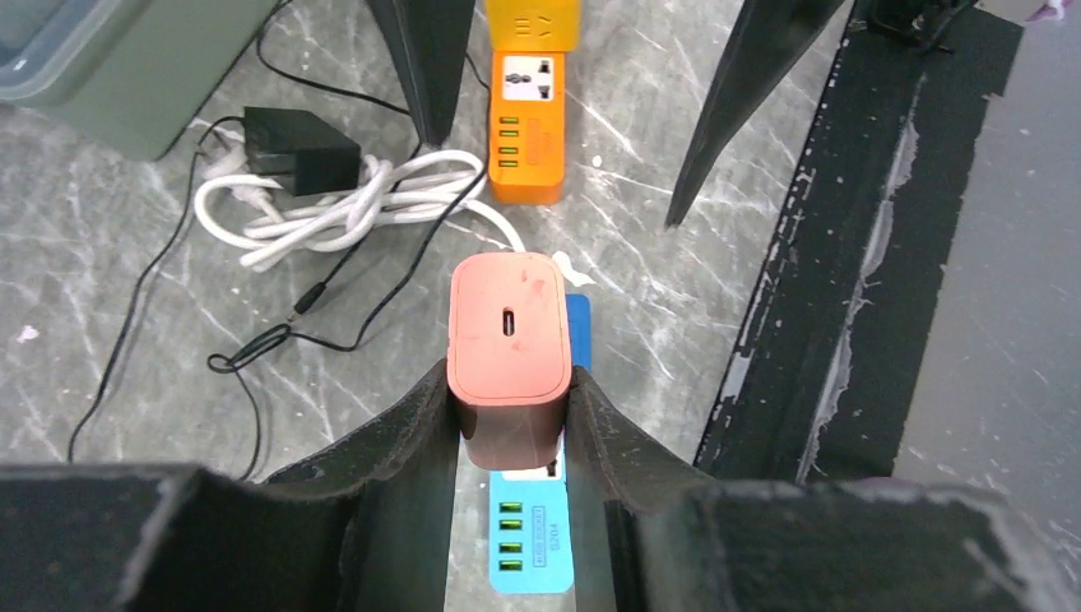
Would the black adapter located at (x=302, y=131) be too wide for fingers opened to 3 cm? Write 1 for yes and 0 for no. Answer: 1
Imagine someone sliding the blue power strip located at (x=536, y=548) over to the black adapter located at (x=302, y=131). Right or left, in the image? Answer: Left
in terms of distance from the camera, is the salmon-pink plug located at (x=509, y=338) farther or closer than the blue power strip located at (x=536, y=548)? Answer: Closer
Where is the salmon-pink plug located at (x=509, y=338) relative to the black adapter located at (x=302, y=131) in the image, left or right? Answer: Right
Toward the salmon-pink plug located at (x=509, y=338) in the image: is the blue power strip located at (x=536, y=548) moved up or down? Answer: Up
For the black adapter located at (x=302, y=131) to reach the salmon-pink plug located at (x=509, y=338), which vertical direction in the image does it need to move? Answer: Down
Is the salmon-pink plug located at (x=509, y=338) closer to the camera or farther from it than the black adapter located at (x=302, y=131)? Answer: Closer
